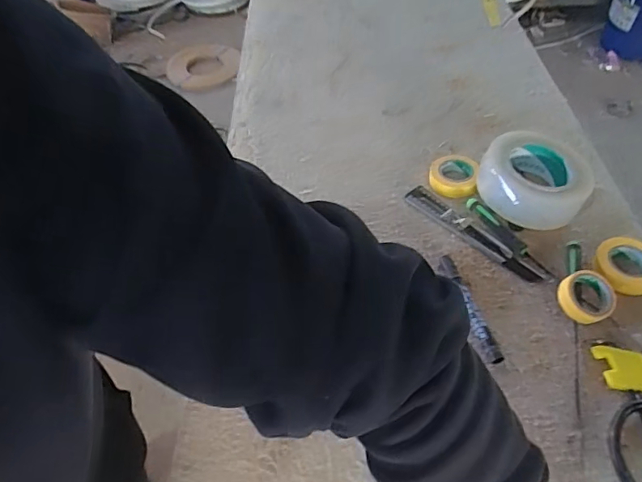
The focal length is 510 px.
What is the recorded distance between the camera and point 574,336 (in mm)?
497

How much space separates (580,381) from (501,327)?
8.4 centimetres

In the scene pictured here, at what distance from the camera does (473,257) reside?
22.69 inches

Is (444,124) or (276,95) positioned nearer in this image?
(444,124)

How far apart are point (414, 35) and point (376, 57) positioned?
0.138 metres

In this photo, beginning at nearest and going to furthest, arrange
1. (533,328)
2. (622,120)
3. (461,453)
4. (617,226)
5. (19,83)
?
(19,83), (461,453), (533,328), (617,226), (622,120)

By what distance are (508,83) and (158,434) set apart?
1.201 meters

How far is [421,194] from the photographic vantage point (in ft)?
2.096

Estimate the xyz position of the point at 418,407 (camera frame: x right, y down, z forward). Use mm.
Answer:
(47, 80, 244)

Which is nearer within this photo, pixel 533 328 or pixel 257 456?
pixel 257 456

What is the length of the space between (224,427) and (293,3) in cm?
87.5

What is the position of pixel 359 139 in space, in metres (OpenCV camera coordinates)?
(0.058, -0.150, 0.751)

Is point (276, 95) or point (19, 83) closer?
point (19, 83)

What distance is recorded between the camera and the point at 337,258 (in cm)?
24.9

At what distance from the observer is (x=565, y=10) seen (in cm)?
235.8

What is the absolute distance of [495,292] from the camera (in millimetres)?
543

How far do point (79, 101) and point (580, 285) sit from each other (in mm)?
487

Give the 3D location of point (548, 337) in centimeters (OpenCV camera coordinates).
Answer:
(22.5, 9.5, 49.9)

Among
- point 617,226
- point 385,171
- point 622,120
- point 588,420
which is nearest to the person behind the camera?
point 588,420

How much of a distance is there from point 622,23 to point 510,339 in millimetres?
2311

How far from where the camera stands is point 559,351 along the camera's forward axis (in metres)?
0.487

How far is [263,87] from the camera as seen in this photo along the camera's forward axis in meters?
0.853

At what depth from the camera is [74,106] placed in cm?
19.9
